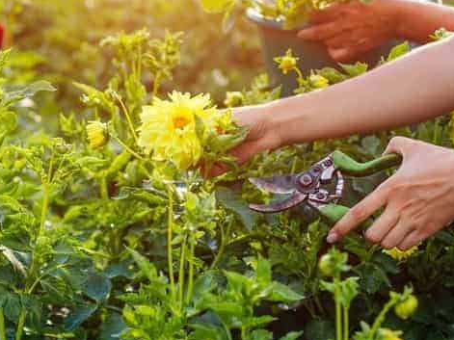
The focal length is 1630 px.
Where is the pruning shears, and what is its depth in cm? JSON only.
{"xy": [317, 182], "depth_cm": 171.5}
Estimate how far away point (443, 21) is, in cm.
207.6
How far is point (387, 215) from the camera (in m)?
1.594
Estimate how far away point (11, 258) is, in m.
1.638
